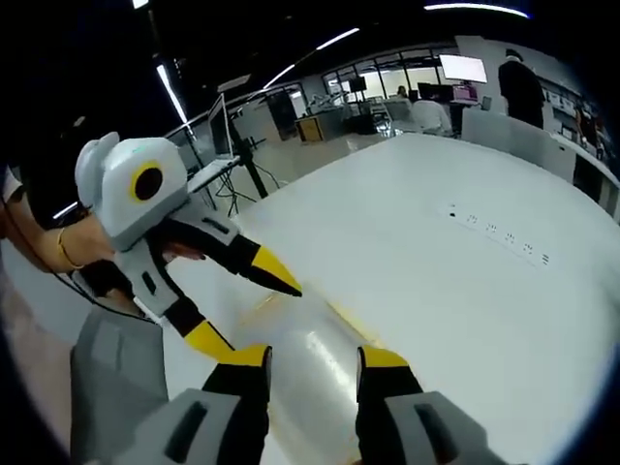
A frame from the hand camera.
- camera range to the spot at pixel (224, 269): 41.0 cm
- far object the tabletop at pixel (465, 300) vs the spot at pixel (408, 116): the spot at pixel (408, 116)
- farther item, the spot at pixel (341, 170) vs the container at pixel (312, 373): the spot at pixel (341, 170)
